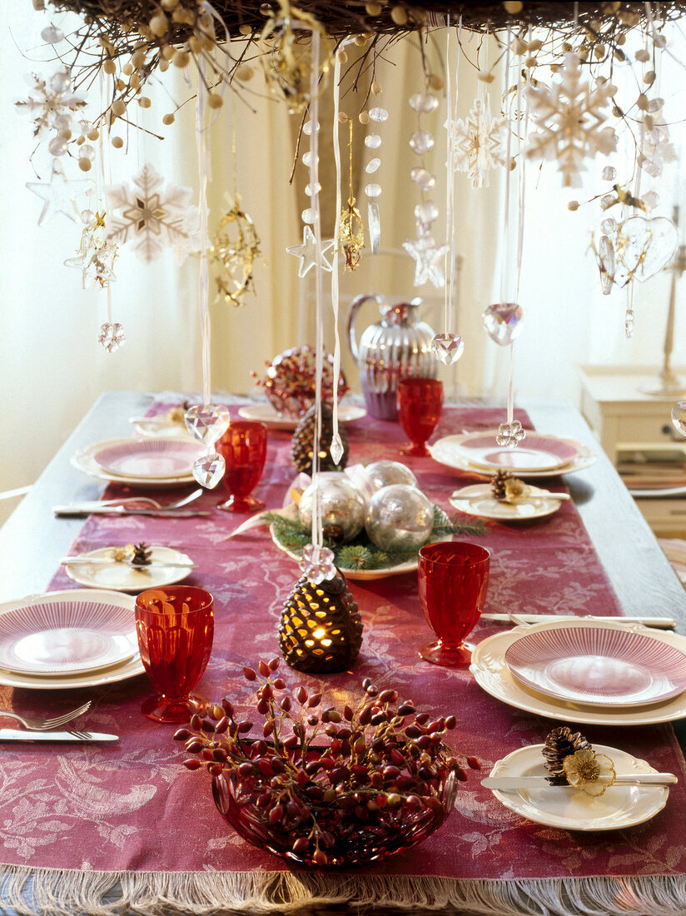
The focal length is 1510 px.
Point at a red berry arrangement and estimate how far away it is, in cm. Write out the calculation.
Position in the image: (328, 771)
Edge pixels: (174, 735), (454, 788)
Size in the image = sqrt((454 - 174)^2 + (788 - 735)^2) = 285 px
Real size ≈ 26.3 cm
Distance from the camera = focal length * real size / size in the image = 1510 * 26.3 / 285 = 139.3 cm
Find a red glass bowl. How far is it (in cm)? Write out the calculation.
Position in the image: (333, 822)
Edge pixels: (221, 814), (439, 825)
Size in the image = sqrt((439 - 221)^2 + (825 - 814)^2) = 218 px
Real size ≈ 20.0 cm
Distance from the camera = focal length * real size / size in the image = 1510 * 20.0 / 218 = 138.5 cm
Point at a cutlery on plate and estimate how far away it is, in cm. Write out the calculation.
Position in the image: (545, 784)
Edge pixels: (481, 782), (677, 779)
Size in the image = sqrt((677 - 481)^2 + (782 - 779)^2) = 196 px
Real size ≈ 19.5 cm
Distance from the camera = focal length * real size / size in the image = 1510 * 19.5 / 196 = 150.2 cm
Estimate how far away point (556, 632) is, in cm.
183.5
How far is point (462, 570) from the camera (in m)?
1.78
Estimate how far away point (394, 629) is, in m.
1.93
